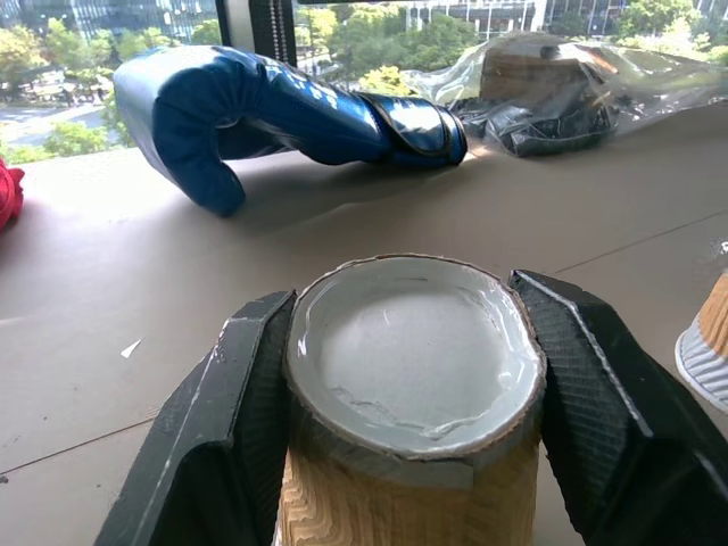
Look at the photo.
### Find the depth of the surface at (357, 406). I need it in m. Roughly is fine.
Roughly 0.07 m

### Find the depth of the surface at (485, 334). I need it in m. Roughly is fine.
Roughly 0.08 m

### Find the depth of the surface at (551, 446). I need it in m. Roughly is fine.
Roughly 0.08 m

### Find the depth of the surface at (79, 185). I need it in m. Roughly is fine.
Roughly 0.38 m

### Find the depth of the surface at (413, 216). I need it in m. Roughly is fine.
Roughly 0.31 m

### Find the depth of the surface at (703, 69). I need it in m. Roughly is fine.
Roughly 0.51 m

